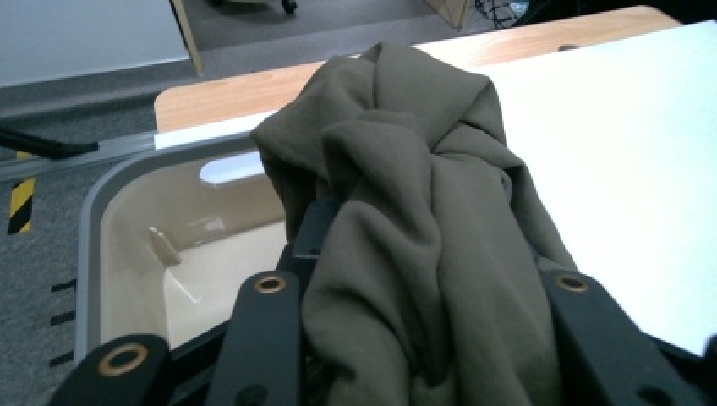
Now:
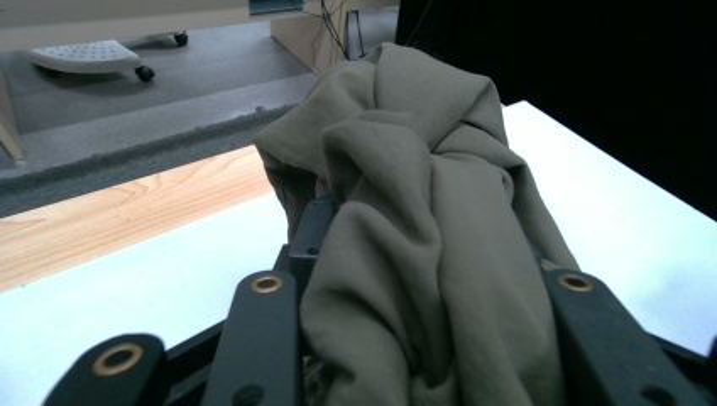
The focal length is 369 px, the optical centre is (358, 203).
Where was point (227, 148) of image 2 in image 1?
hidden
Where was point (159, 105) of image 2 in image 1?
[301, 35]
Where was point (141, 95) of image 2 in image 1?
[286, 25]
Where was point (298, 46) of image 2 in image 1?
out of view
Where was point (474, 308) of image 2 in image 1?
on the gripper
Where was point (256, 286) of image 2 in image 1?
on the gripper
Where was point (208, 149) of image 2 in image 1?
hidden
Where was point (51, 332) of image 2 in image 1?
hidden
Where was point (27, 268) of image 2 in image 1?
hidden
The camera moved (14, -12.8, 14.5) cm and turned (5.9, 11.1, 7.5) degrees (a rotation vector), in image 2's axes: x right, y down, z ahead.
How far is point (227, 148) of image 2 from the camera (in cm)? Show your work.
Match in image 1: hidden, so can't triangulate
Depth by eye: about 131.7 cm
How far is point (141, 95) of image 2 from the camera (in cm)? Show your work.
Match in image 1: (286, 25)
Lens distortion: small
Without the rotation = (286, 25) rotated by (-5.9, -11.1, -7.5) degrees = (192, 76)
Shift in x = 192 - 141 = 51 px
Pixels from centre = 192 - 358 = -166 px
Depth = (focal length * move right - pixels from centre * move ahead) / shift = (369 * 14 - (-166) * 14.5) / 51 = (5166 - (-2407)) / 51 = 7573 / 51 = 148.5 cm
